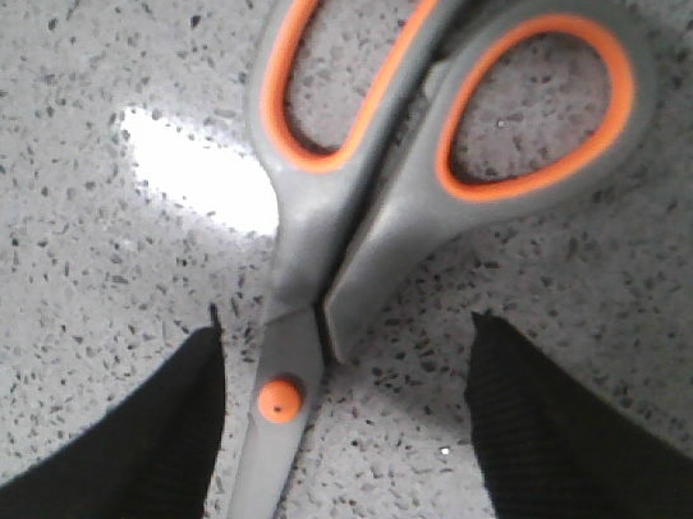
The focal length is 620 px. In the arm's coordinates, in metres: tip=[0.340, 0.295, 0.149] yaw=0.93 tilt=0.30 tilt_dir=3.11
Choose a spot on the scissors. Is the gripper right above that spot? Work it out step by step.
Scissors: pixel (310, 276)
Where the gripper would land: (369, 335)
Error right in the picture ≈ -0.012 m
Error up in the picture ≈ 0.014 m
Picture right, in the arm's axes = (cos(yaw), sin(yaw)) = (cos(0.93), sin(0.93)) = (0.598, 0.802)
Picture up, in the arm's axes = (-sin(yaw), cos(yaw)) = (-0.802, 0.598)
Move = error right × picture right + error up × picture up = -0.012 × (0.598, 0.802) + 0.014 × (-0.802, 0.598) = (-0.018, -0.001) m
Target = tip + move = (0.340, 0.295) + (-0.018, -0.001) = (0.322, 0.294) m
Length of the move = √((-0.018)² + (-0.001)²) = 0.018 m
Lined up (within 0.02 m)? 0.018 < 0.02, so yes
